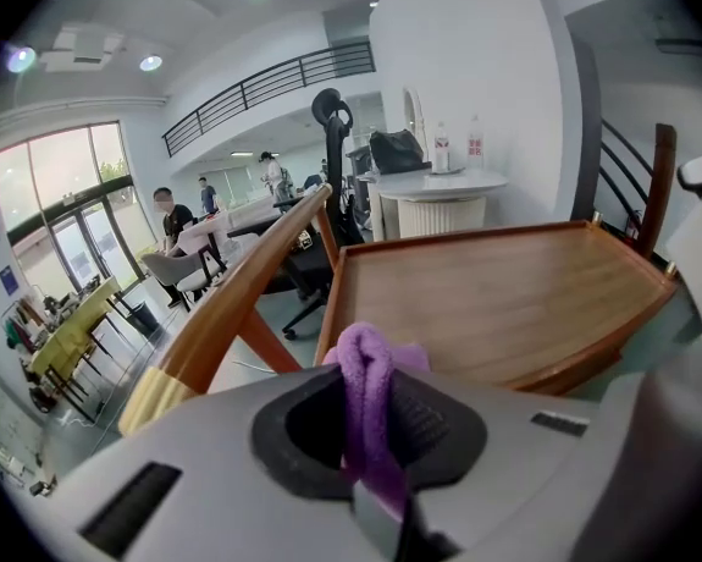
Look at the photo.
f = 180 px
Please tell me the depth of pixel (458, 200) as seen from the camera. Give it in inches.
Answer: Maybe 15.5 in.
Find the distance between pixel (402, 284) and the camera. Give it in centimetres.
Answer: That's 25.8 cm.
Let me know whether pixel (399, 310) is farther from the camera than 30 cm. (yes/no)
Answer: no
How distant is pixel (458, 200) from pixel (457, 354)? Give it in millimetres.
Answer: It's about 397 mm.
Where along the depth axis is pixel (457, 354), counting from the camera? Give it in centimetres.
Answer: The camera is 15.7 cm from pixel (457, 354).
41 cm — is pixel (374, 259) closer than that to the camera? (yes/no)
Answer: yes
